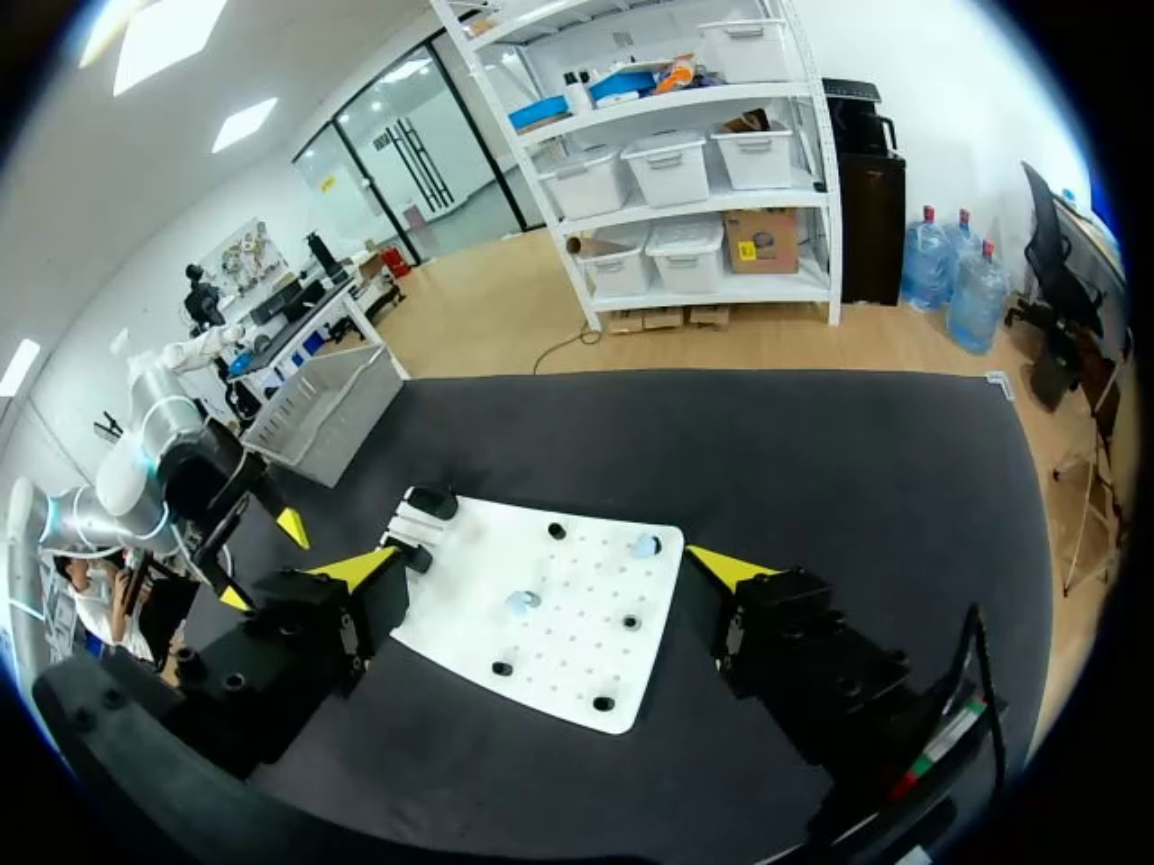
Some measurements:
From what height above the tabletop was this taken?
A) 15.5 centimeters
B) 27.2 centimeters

B

